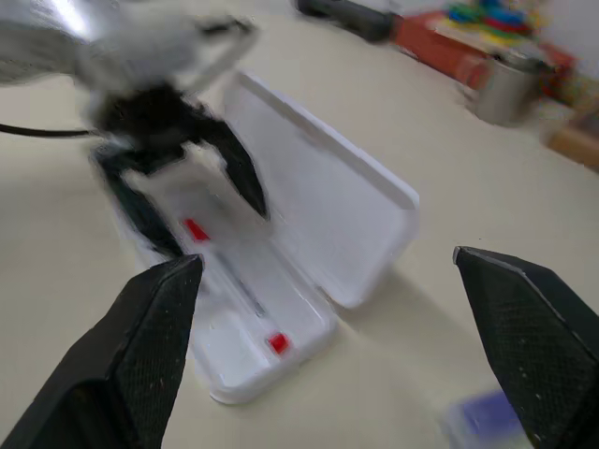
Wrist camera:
1. Which lies at the greater depth: point (521, 362) or point (458, 88)?
point (458, 88)
2. the depth at point (544, 139)? [inches]
18.8
3. Point (229, 131) — depth? [inches]
9.5
